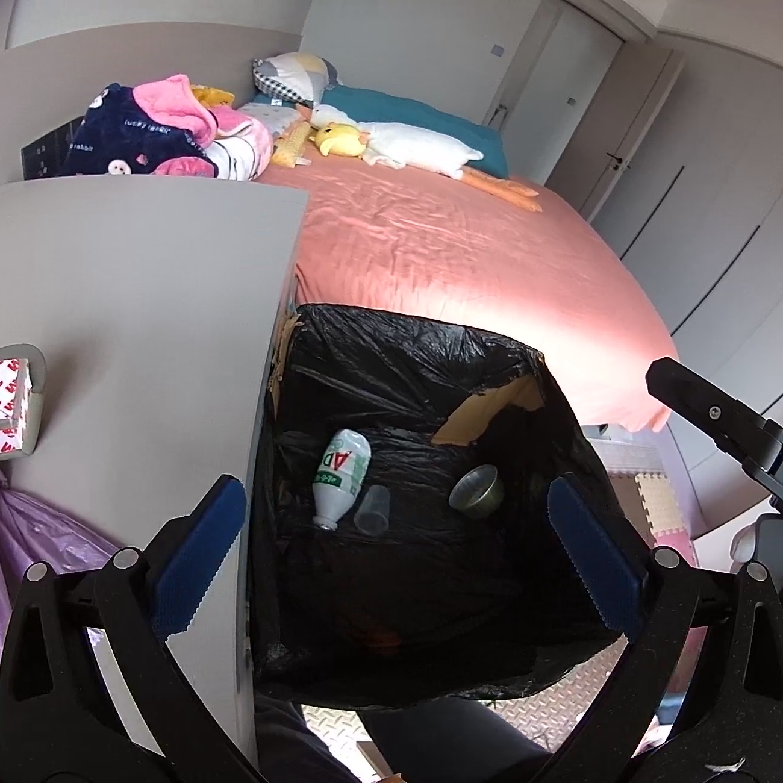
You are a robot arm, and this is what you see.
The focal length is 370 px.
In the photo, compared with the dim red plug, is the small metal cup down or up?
up
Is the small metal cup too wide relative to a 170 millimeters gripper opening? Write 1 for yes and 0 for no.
0
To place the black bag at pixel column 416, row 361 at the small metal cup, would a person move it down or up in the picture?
down
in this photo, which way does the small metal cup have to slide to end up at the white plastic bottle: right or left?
left
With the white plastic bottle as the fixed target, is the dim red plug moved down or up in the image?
up
